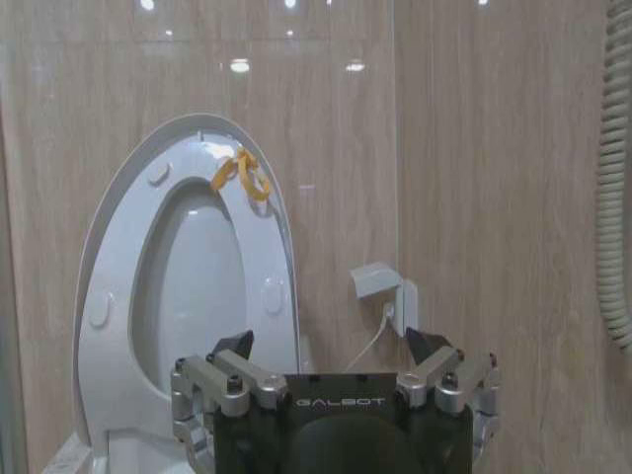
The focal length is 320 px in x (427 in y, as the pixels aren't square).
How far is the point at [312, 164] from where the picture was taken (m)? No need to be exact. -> 0.91m
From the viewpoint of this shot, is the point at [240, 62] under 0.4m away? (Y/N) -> N
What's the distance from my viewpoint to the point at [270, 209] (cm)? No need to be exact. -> 58cm
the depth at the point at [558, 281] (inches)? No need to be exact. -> 14in
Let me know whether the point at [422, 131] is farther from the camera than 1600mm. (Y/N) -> N
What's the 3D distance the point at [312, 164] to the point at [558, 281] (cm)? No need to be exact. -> 66cm
